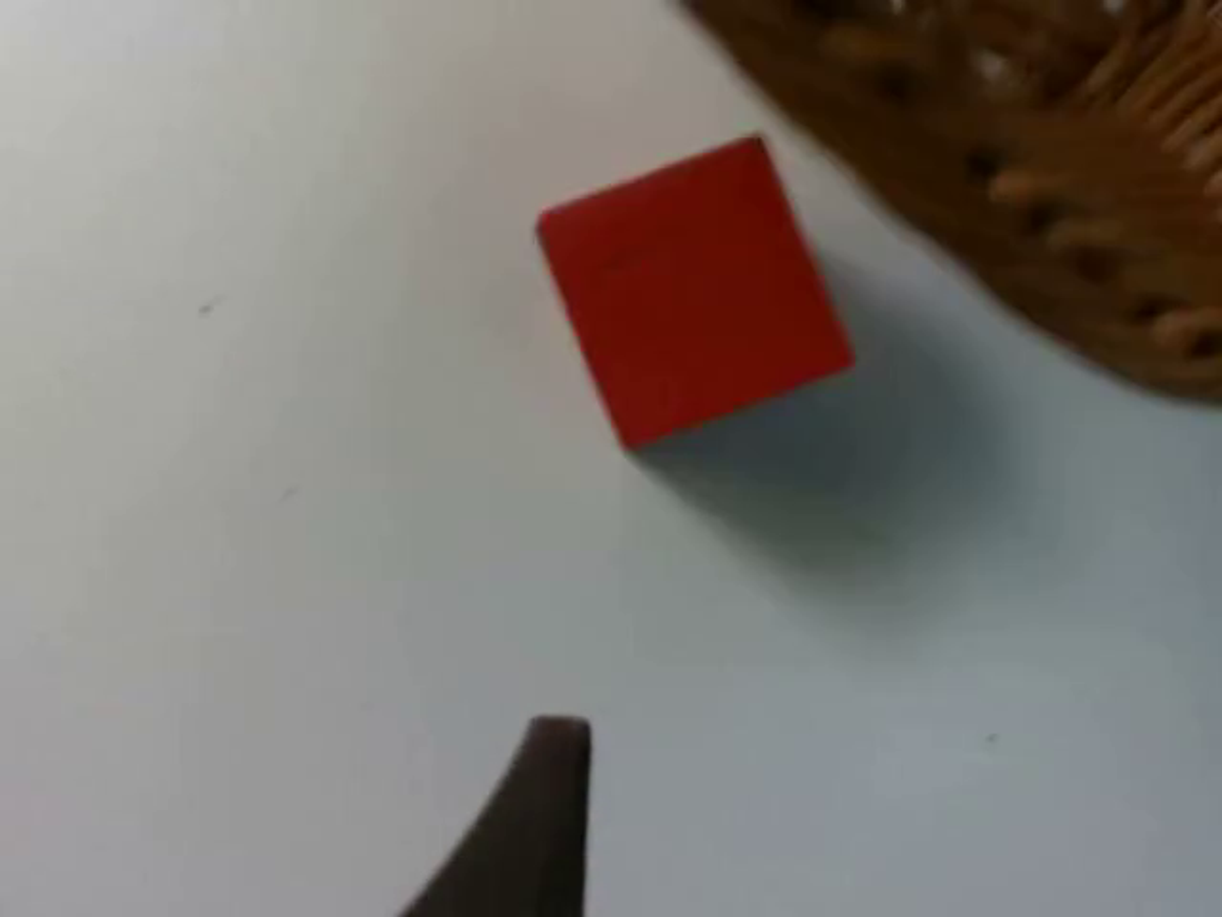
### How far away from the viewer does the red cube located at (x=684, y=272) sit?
221 millimetres

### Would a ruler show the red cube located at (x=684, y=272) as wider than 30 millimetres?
yes

